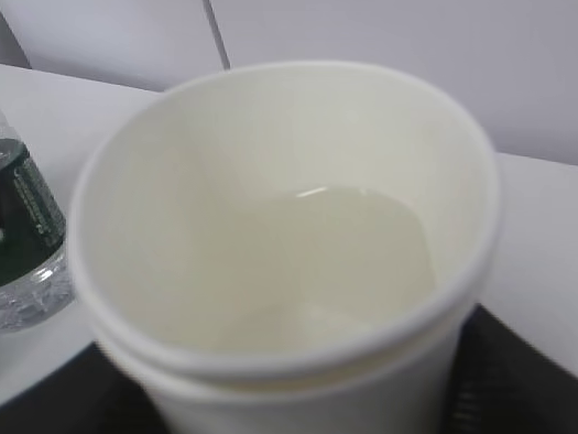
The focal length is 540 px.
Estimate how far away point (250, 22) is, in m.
0.372
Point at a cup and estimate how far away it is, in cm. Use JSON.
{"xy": [294, 402], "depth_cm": 6.8}
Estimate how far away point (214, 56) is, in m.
0.415
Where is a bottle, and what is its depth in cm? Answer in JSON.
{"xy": [10, 274], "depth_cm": 26.3}
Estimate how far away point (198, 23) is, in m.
0.401
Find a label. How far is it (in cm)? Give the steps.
Position in the image: (8, 217)
Edge pixels: (8, 140), (8, 282)
Apparent size = 282 - 140 = 142 px
Real size ≈ 6.8 cm
Depth = focal length * real size / apparent size = 540 * 6.8 / 142 = 25.9 cm
